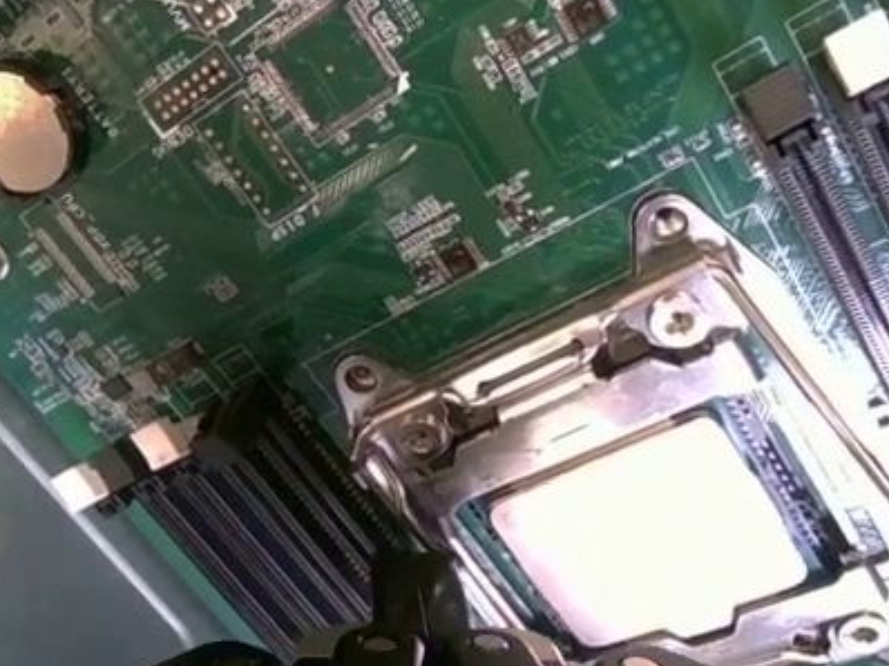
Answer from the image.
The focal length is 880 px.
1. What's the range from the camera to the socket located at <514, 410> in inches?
5.7 inches
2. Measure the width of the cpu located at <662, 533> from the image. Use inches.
1.7 inches
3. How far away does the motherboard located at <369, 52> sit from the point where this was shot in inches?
5.1 inches
